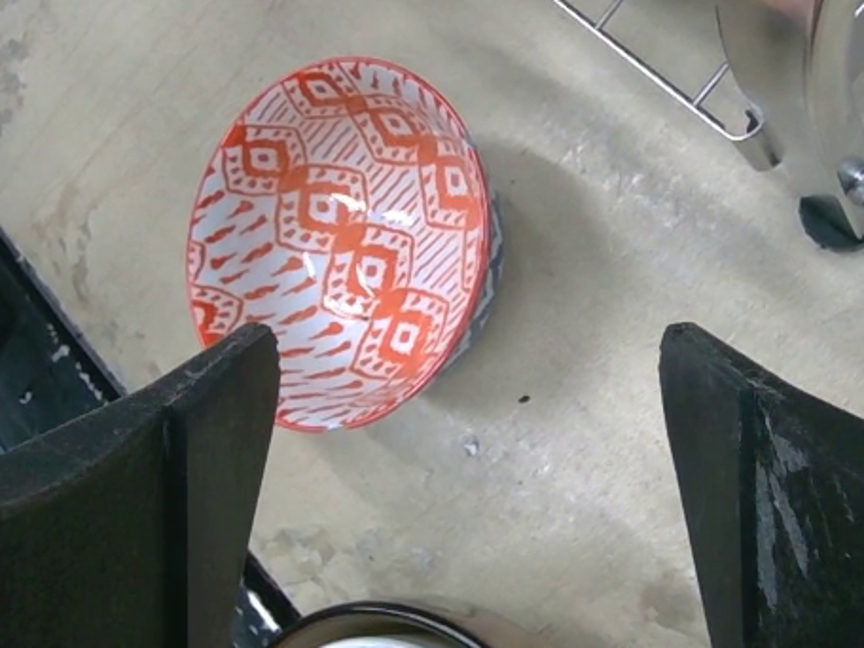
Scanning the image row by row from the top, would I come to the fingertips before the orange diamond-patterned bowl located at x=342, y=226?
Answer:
No.
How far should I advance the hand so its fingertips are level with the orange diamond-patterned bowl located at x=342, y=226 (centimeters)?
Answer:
Approx. 11.8 centimetres.
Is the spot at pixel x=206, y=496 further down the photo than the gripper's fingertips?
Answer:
Yes.
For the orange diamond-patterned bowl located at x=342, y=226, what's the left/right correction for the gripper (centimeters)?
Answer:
Maybe 4.9 centimetres left.
